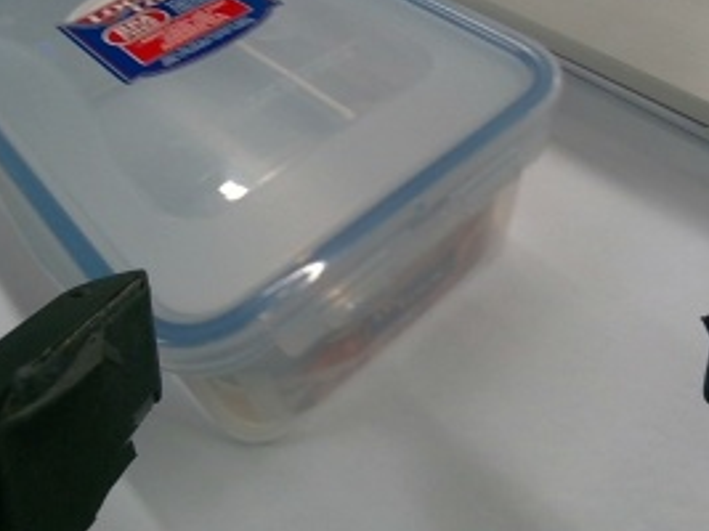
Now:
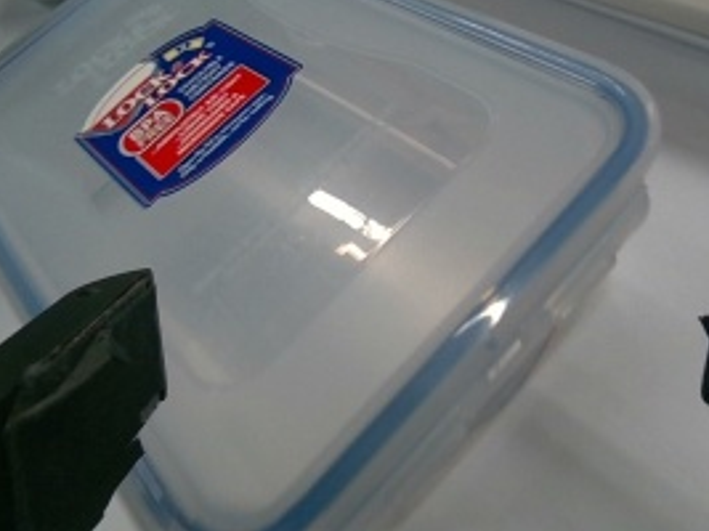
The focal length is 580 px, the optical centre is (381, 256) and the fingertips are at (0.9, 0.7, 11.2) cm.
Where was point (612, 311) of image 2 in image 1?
[509, 266]
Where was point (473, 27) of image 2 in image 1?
[427, 1]
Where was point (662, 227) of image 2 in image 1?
[550, 204]
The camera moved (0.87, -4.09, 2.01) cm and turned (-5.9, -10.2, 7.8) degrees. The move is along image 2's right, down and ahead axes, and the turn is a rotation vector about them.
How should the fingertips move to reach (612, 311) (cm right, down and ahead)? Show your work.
Match in image 1: (509, 266)
Lens distortion: small
Without the rotation = (509, 266) rotated by (5.9, 10.2, -7.8) degrees = (620, 179)
Disparity in y = 179 - 311 = -132 px
Pixels from centre = 179 - 256 = -77 px
Depth = (focal length * move down - pixels from centre * move ahead) / disparity = (580 * (-4.09) - (-77) * 2.01) / (-132) = (-2372.2 - (-154.77)) / (-132) = -2217.43 / (-132) = 16.8 cm
Right of the camera = (x - centre x) * depth / focal length = (612 - 381) * 16.8 / 580 = 6.7 cm
Down from the camera = (y - centre y) * depth / focal length = (311 - 256) * 16.8 / 580 = 1.6 cm
From the fingertips = (right, down, depth) - fingertips = (6.7, 1.6, 16.8) - (0.9, 0.7, 11.2) = (5.8, 0.9, 5.6) cm
Between the fingers? no
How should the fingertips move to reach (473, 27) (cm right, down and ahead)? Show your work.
Match in image 1: (427, 1)
Lens distortion: small
Without the rotation = (427, 1) rotated by (5.9, 10.2, -7.8) degrees = (496, -93)
Disparity in y = -93 - 27 = -120 px
Pixels from centre = -93 - 256 = -349 px
Depth = (focal length * move down - pixels from centre * move ahead) / disparity = (580 * (-4.09) - (-349) * 2.01) / (-120) = (-2372.2 - (-701.49)) / (-120) = -1670.71 / (-120) = 13.9 cm
Right of the camera = (x - centre x) * depth / focal length = (473 - 381) * 13.9 / 580 = 2.2 cm
Down from the camera = (y - centre y) * depth / focal length = (27 - 256) * 13.9 / 580 = -5.5 cm
From the fingertips = (right, down, depth) - fingertips = (2.2, -5.5, 13.9) - (0.9, 0.7, 11.2) = (1.3, -6.2, 2.7) cm
Between the fingers? no
